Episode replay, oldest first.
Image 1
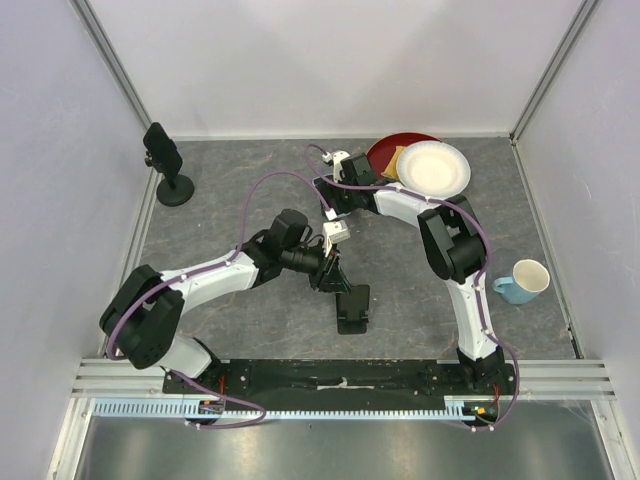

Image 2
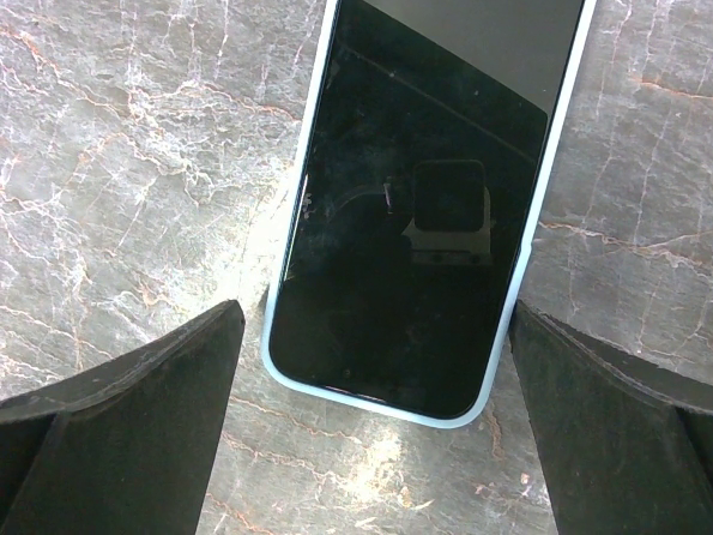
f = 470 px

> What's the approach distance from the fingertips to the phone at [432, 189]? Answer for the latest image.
25 millimetres
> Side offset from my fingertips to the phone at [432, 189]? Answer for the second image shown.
Right 17 millimetres
